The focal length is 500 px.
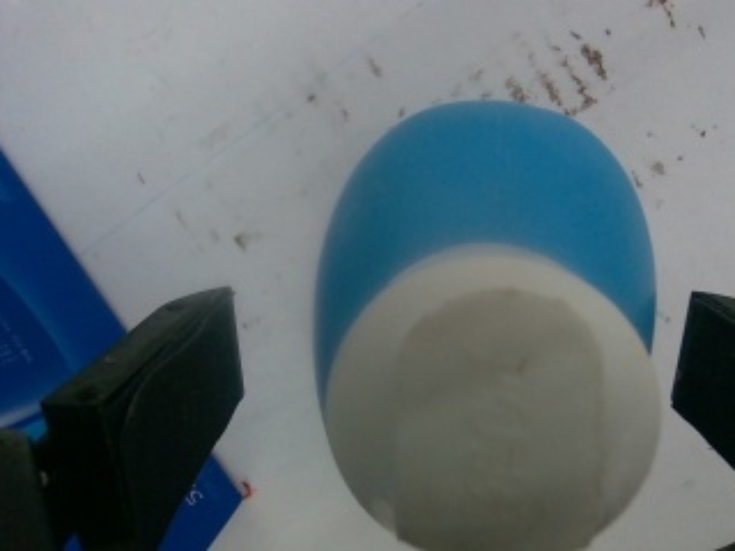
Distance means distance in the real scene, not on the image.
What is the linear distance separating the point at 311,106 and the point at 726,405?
201mm

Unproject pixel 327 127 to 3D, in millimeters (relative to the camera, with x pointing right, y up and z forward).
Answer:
(-18, 68, 232)

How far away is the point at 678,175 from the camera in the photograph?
0.686ft

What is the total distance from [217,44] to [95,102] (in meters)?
0.067

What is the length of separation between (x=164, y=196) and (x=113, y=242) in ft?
0.121

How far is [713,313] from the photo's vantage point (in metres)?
0.083

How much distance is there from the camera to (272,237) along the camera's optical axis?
0.246 metres

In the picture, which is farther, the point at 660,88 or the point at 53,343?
the point at 53,343

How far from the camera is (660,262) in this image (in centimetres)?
21.7

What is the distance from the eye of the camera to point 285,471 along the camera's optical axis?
26.8 cm

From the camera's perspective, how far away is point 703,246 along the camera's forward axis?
0.212 m

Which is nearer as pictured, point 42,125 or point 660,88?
point 660,88

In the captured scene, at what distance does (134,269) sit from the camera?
10.28 inches

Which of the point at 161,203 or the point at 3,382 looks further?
the point at 161,203

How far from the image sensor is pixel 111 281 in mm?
264

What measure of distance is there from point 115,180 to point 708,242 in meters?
0.281

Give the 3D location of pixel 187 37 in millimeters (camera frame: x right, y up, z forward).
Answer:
(-83, 110, 236)

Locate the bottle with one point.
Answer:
(485,322)
